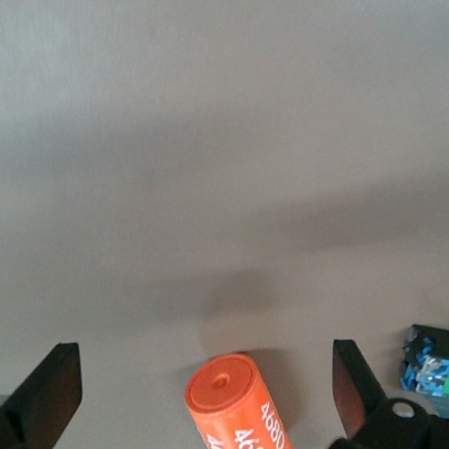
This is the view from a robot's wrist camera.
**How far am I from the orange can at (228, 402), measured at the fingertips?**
3.3in

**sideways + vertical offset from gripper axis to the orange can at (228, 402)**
right: 0.2in; down: 2.3in

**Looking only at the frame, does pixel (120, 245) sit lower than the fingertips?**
no

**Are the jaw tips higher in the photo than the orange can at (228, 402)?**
yes

